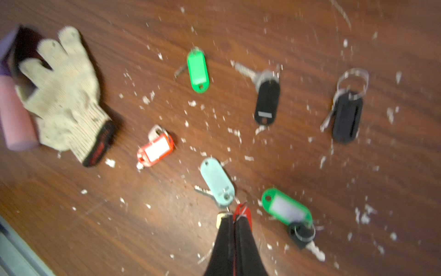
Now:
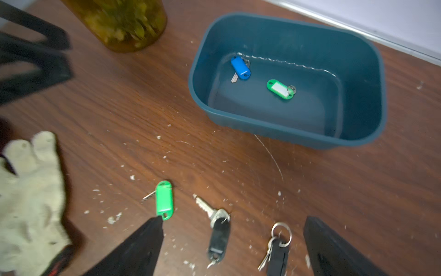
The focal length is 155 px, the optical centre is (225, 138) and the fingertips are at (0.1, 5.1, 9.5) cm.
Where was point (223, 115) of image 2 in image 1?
out of view
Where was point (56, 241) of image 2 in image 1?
[98, 118]
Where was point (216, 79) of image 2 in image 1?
out of view
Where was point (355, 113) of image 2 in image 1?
out of view
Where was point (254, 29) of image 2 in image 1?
out of view
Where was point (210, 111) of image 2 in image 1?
out of view
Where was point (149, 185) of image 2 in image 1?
[179, 61]
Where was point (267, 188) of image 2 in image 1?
[327, 40]
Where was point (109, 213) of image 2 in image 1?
[143, 94]
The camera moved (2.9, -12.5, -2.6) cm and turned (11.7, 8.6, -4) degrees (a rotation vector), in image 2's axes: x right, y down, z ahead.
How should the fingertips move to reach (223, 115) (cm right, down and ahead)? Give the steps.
In image 1: out of view, so can't triangulate
Depth by eye ≈ 19.1 cm
Right of the camera ≈ -0.3 cm
Down from the camera ≈ -2.6 cm
From the fingertips = (right, down, depth) − fingertips = (-0.3, -2.6, 19.1) − (0.1, 5.1, 9.5) = (-0.4, -7.7, 9.6) cm
Would closing now pinch that exact spot? no
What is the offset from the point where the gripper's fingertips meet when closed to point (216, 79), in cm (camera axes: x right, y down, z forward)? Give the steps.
In image 1: out of view, so can't triangulate
Depth by eye ≈ 29.0 cm
Right of the camera ≈ -1.8 cm
Down from the camera ≈ -10.3 cm
From the fingertips = (right, down, depth) − fingertips = (-1.8, -10.3, 29.0) − (0.1, 5.1, 9.5) = (-1.9, -15.4, 19.5) cm
Would closing now pinch that exact spot? no
